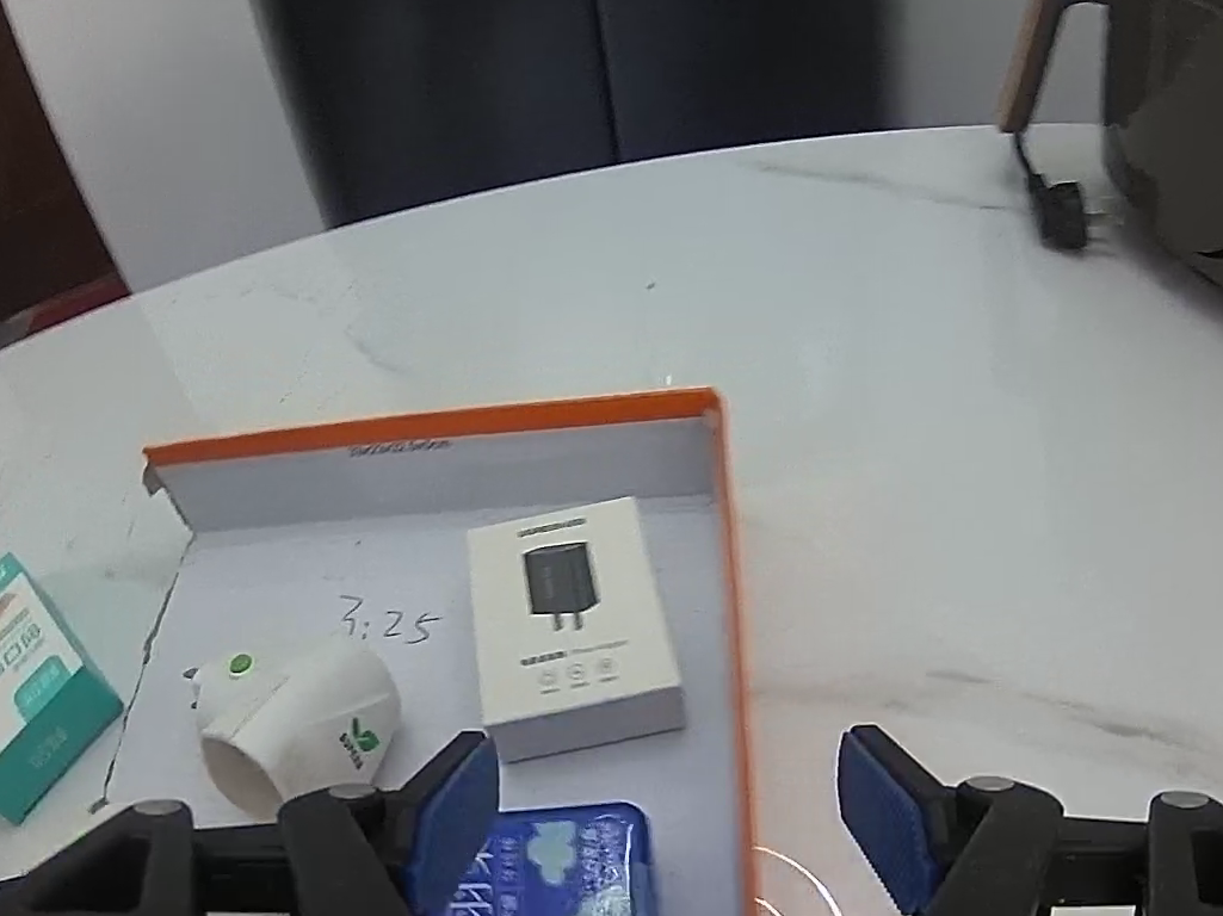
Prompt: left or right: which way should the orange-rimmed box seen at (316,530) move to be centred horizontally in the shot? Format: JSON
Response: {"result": "right"}

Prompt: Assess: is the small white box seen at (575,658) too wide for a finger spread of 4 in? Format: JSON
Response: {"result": false}

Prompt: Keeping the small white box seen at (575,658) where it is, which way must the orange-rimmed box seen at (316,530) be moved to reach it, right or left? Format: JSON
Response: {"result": "right"}

